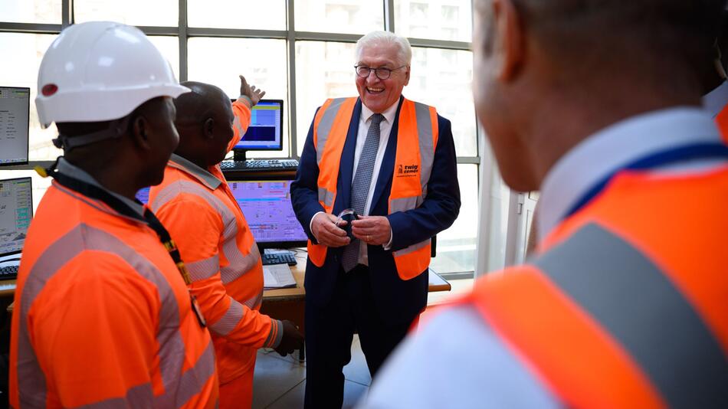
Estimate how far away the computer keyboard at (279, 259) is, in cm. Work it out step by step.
Edges: (261, 258), (295, 259)
Actual size ≈ 18.0 cm
Size in pixels = √((295 - 261)² + (259 - 258)²) = 34 px
Focal length ≈ 520 px
Depth = focal length × actual size / size in pixels = 520 × 18.0 / 34 = 275.3 cm
